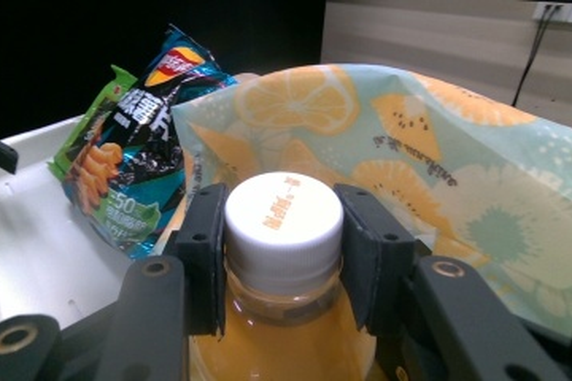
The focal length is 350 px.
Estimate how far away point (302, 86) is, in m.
0.13
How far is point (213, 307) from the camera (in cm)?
7.8
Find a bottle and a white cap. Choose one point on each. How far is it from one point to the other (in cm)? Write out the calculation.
Bottle: pixel (293, 338), depth ≈ 9.0 cm
White cap: pixel (283, 207), depth ≈ 9.0 cm
Difference across the image ≈ 3.4 cm
Depth difference = 9.0 − 9.0 = 0.0 cm
Total distance = √(difference across the image² + depth difference²) = √(3.4² + 0.0²) = 3.4 cm
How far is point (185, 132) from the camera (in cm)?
15.5
